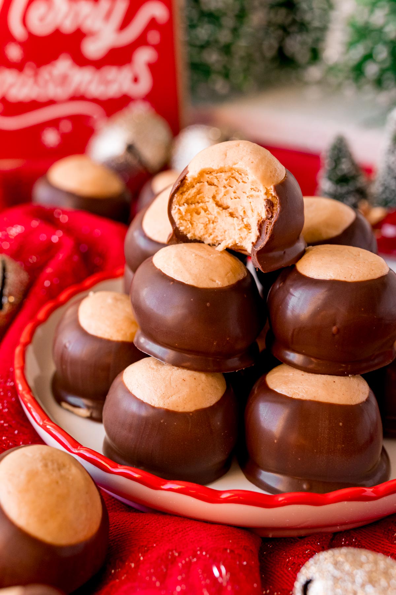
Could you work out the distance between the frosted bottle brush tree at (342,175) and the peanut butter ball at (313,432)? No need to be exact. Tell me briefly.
roughly 0.14m
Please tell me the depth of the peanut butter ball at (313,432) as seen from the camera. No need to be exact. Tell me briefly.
I'd estimate 0.21m.
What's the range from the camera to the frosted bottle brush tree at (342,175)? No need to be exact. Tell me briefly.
Estimated at 0.32m.
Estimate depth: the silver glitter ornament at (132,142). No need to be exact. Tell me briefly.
About 0.35m.
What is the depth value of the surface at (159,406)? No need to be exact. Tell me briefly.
The camera is 0.21m from the surface at (159,406).
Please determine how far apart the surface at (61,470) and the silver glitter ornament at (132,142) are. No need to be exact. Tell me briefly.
Just about 0.18m.
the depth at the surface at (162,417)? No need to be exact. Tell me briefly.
It's about 0.21m away.
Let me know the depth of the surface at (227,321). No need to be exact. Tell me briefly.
Depth: 0.21m.
